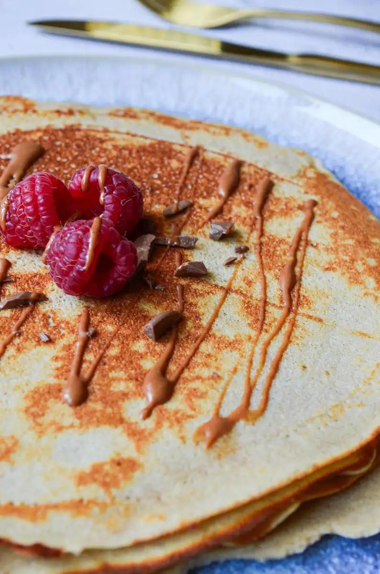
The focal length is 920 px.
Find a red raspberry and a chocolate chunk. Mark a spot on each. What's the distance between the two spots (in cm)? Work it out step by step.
Red raspberry: pixel (101, 263), depth: about 21.4 cm
Chocolate chunk: pixel (177, 241), depth: about 23.7 cm
Difference in the image plane: about 1.9 cm
Depth difference = 23.7 - 21.4 = 2.3 cm
Distance = sqrt(difference in the image plane^2 + depth difference^2) = sqrt(1.9^2 + 2.3^2) = 3.0 cm
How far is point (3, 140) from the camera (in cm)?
26.5
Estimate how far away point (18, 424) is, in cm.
19.5
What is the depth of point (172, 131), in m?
0.280
